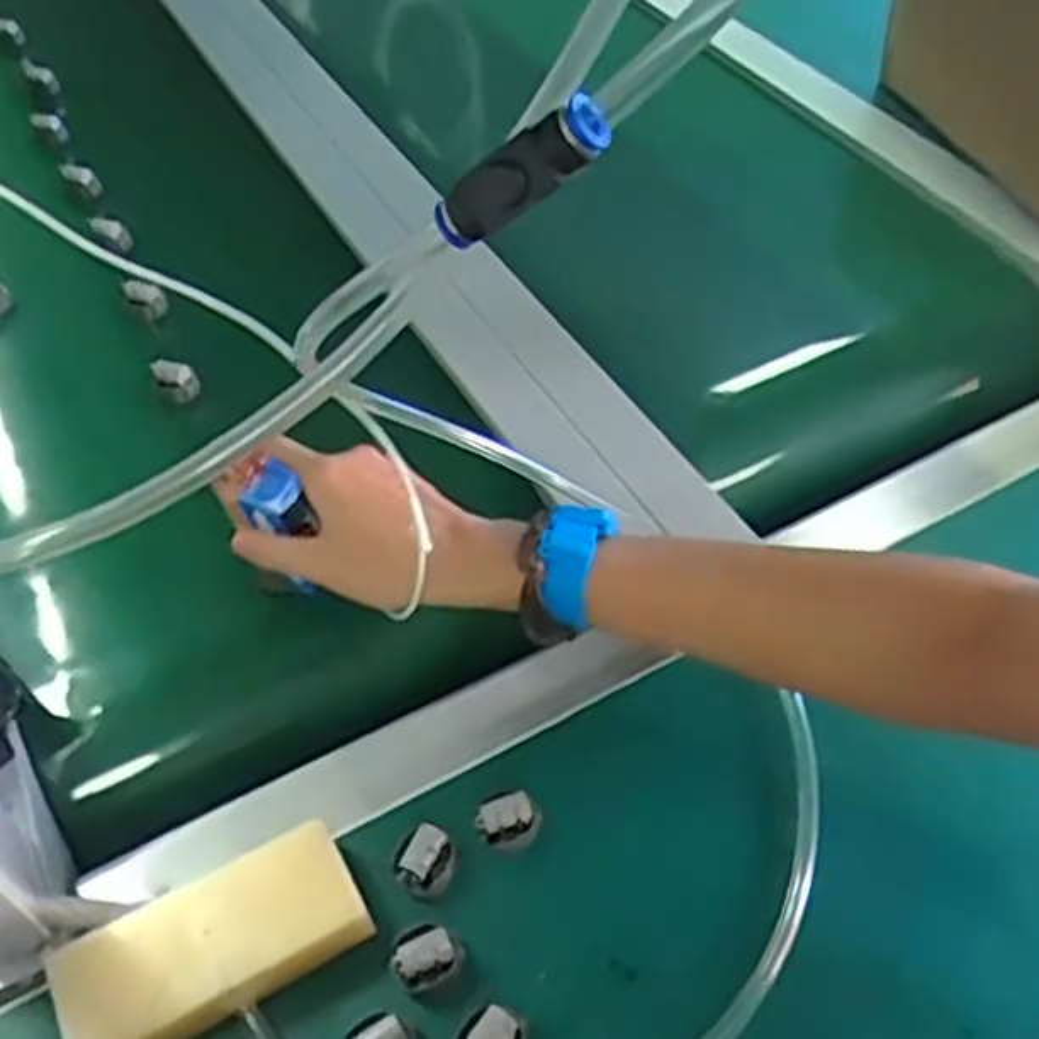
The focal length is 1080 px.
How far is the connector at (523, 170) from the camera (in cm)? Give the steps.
Edges: (442, 232), (602, 113)
True span ≈ 4.8 cm
Span in pixels = √((602 - 442)² + (232 - 113)²) = 199 px
Distance from the camera = focal length · true span / span in pixels = 1080 · 4.8 / 199 = 26.1 cm
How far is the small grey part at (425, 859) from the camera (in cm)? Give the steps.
Edges: (447, 833), (407, 889)
True span ≈ 2.9 cm
Span in pixels = √((447 - 407)² + (889 - 833)²) = 69 px
Distance from the camera = focal length · true span / span in pixels = 1080 · 2.9 / 69 = 45.4 cm
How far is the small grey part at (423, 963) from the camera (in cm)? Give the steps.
Edges: (395, 977), (456, 937)
True span ≈ 2.9 cm
Span in pixels = √((456 - 395)² + (977 - 937)²) = 73 px
Distance from the camera = focal length · true span / span in pixels = 1080 · 2.9 / 73 = 42.9 cm
